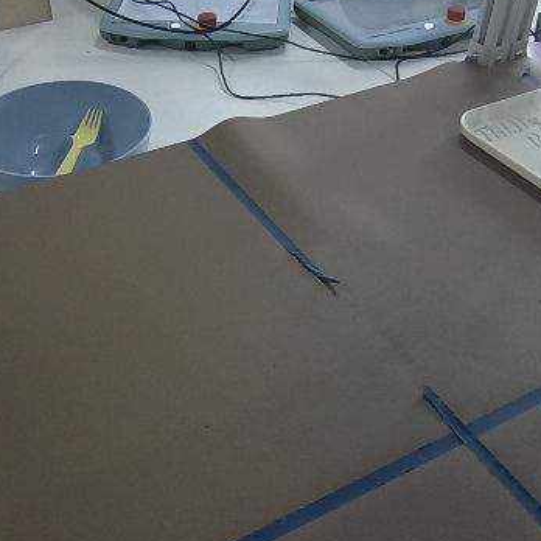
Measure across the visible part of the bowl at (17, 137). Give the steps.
Physical size ≈ 8.6 cm
Edges: (44, 83), (64, 155)
Size in pixels = sqrt((64 - 44)^2 + (155 - 83)^2) = 75 px
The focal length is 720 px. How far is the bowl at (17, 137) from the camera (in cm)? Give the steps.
Depth = focal length * physical size / size in pixels = 720 * 8.6 / 75 = 82.6 cm
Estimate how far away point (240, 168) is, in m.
0.68
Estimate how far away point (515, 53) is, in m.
0.84
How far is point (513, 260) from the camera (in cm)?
58.3
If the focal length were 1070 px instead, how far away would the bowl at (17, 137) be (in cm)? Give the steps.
Depth = focal length * physical size / size in pixels = 1070 * 8.6 / 75 = 122.7 cm
